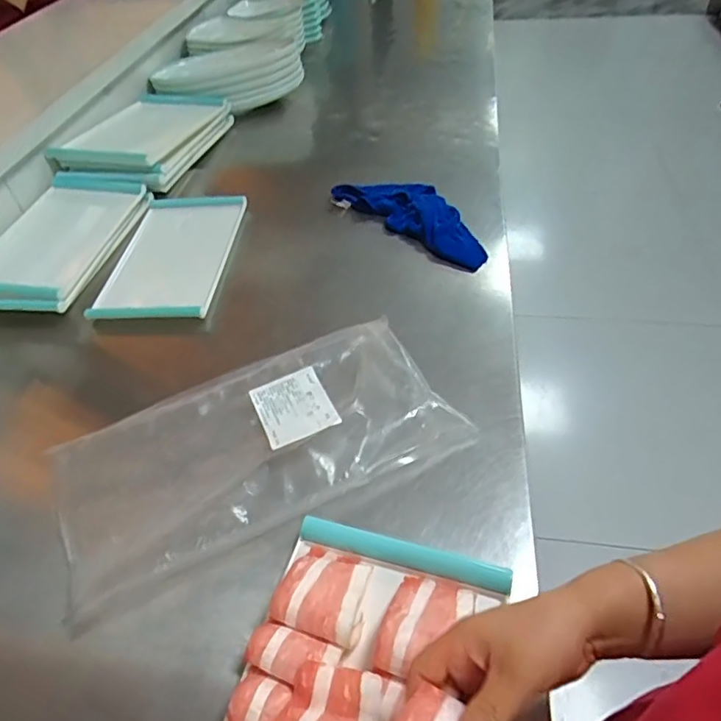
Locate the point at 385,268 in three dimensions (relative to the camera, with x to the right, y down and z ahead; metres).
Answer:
(0.038, -0.137, 0.824)

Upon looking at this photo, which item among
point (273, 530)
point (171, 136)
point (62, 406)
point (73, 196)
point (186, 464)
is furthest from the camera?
point (171, 136)

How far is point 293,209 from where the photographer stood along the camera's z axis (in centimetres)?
95.5

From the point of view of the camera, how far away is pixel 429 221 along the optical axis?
855 millimetres

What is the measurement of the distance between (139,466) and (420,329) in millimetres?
371

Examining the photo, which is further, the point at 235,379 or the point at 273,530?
the point at 235,379

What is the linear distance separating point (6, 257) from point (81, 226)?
14.9 centimetres

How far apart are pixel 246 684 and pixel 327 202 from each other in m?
0.742

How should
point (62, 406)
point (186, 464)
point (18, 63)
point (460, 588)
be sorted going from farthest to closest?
1. point (18, 63)
2. point (62, 406)
3. point (186, 464)
4. point (460, 588)

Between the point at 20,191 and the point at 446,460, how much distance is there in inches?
33.27

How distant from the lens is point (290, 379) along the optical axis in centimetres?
63.8

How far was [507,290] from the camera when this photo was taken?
2.572ft

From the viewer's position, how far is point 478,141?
105.4cm

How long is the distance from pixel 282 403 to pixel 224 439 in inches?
2.93

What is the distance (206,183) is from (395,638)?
0.850 m

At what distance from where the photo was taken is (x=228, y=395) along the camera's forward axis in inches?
25.35

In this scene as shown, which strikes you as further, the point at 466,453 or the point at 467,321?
the point at 467,321

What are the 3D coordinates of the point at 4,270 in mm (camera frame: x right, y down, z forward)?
(-674, -170, 1043)

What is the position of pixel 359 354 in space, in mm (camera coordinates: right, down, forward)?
(-1, -7, 658)

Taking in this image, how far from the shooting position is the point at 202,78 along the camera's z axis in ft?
4.917

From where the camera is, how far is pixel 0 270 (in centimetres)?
104.2

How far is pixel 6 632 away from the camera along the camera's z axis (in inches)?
37.45

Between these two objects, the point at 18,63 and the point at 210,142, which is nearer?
the point at 210,142
